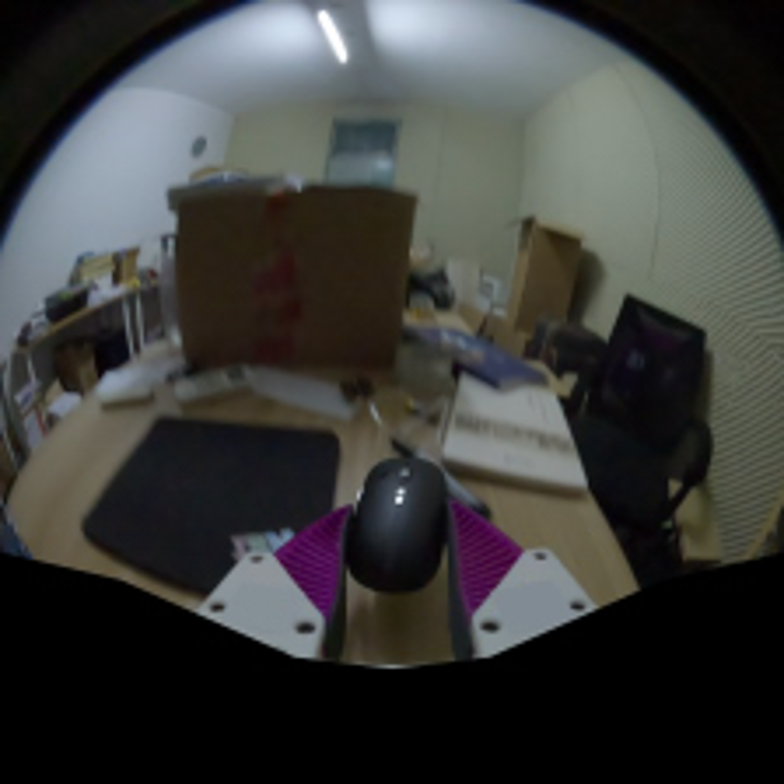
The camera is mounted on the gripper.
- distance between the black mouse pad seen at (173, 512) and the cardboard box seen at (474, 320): 2714 millimeters
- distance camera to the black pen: 266 millimeters
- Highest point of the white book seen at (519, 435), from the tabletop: 18 millimeters
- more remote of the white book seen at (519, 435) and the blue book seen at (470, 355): the blue book
